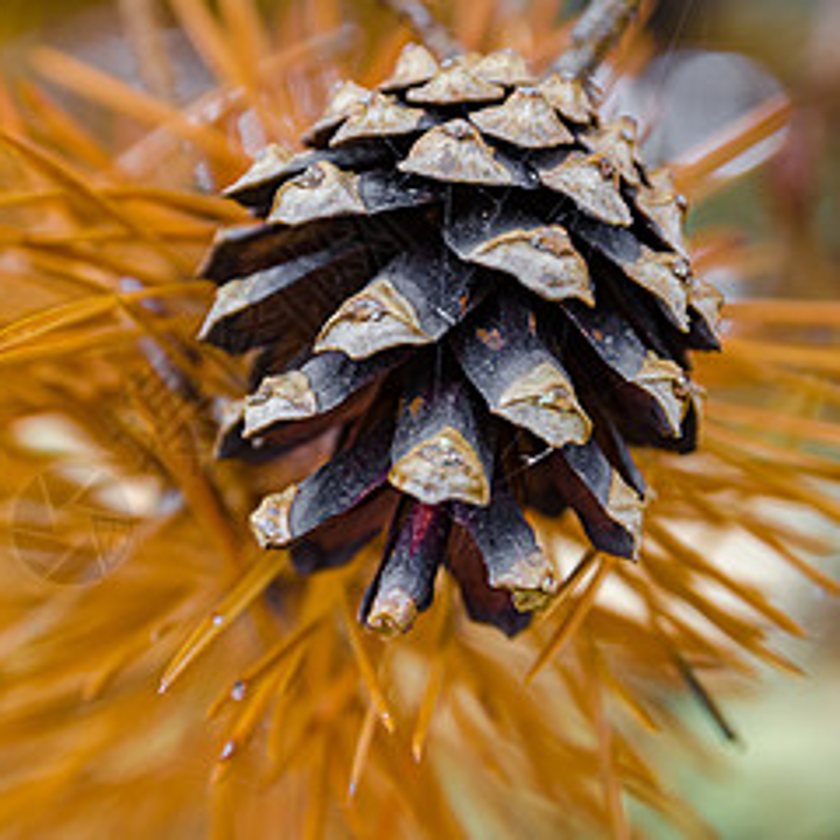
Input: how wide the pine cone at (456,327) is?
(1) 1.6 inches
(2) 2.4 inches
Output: (1) 1.6 inches
